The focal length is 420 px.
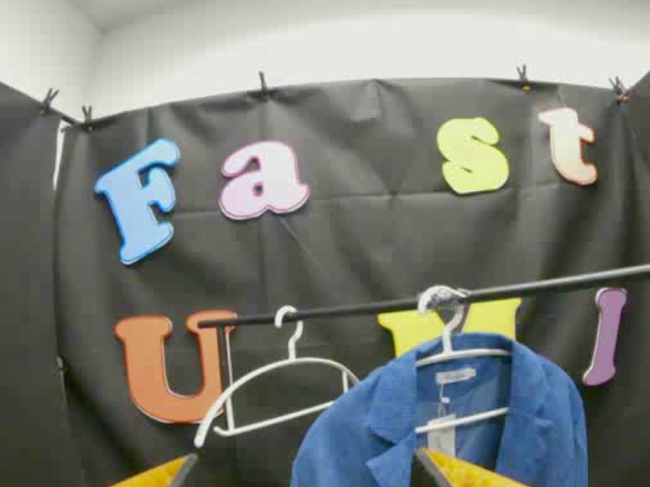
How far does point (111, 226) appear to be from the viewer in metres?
0.961

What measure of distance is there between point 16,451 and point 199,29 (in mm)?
1905

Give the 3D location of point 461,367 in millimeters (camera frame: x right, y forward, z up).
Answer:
(168, 461, -167)

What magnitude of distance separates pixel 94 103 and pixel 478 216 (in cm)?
163.8

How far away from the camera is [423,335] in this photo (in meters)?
0.828

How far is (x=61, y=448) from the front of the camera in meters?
0.731

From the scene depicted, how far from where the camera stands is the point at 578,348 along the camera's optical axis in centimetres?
80.2

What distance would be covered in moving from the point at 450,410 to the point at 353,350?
398mm

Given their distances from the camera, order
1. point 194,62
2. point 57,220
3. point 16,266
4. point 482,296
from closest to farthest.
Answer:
point 482,296 < point 16,266 < point 57,220 < point 194,62

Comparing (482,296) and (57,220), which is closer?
(482,296)

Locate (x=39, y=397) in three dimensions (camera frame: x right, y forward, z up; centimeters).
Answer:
(-66.4, 73.1, -39.2)

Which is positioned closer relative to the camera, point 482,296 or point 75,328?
point 482,296

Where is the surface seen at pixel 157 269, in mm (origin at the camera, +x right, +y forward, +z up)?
(-400, 928, -65)

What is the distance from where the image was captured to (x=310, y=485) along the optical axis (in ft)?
1.259

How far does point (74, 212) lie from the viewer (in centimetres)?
95.0

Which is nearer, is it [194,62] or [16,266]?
[16,266]

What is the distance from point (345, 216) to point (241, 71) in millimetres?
965

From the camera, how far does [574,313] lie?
0.812 metres

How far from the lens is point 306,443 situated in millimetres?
405

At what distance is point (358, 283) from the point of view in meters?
0.893

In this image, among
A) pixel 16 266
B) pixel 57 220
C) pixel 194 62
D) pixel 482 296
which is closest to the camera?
pixel 482 296

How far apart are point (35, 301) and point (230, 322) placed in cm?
56.1

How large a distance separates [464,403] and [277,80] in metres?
1.006
